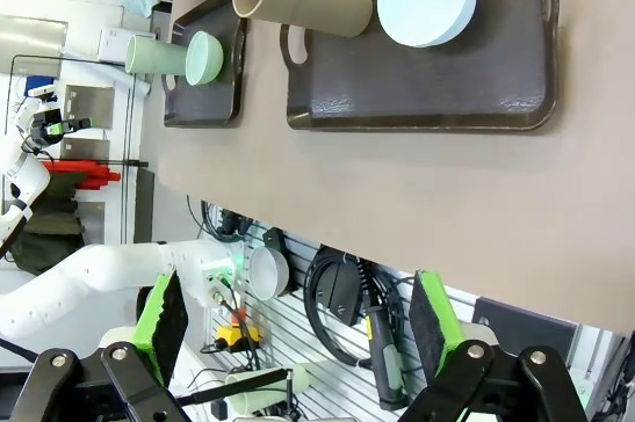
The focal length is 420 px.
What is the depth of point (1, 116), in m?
3.381
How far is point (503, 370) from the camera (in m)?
0.088
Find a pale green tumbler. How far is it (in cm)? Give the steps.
Pixel: (150, 56)
Edge pixels: (155, 73), (157, 40)
Apparent size = sqrt((157 - 155)^2 + (73 - 40)^2) = 33 px
Physical size: about 7.3 cm
Depth = focal length * physical size / apparent size = 420 * 7.3 / 33 = 92.9 cm
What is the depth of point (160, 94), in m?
3.865
